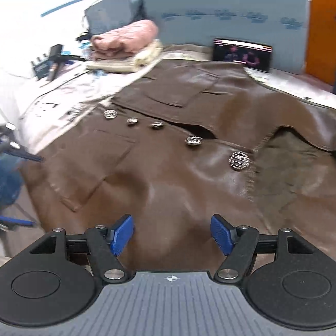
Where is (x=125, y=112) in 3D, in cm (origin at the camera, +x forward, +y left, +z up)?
(33.5, 7.7, 10.1)

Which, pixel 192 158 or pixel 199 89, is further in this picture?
pixel 199 89

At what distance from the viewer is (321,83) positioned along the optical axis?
0.35 metres

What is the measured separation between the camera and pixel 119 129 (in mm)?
297

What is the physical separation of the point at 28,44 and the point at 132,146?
2.23m

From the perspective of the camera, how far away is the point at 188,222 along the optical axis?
0.18 m

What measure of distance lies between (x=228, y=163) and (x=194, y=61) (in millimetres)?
312

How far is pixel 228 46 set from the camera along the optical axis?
43.0 cm

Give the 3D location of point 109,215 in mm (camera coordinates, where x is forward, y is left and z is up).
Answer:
(192, 62, -50)

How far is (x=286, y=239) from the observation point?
0.239 ft

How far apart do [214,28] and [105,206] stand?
1.700ft

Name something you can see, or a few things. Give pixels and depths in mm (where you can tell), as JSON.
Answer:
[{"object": "lit screen", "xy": [241, 54], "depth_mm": 417}, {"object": "orange cabinet", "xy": [324, 38]}, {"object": "pale printed bedsheet", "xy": [55, 103], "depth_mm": 463}, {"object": "brown leather-look jacket", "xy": [177, 160], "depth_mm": 229}]

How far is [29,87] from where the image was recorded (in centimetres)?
80.4

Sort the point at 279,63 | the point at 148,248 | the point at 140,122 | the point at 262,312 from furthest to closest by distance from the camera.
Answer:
1. the point at 279,63
2. the point at 140,122
3. the point at 148,248
4. the point at 262,312

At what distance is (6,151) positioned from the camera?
0.19 metres

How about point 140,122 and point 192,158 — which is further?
point 140,122

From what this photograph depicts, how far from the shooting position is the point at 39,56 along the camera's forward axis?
1519 millimetres

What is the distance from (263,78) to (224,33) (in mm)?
176
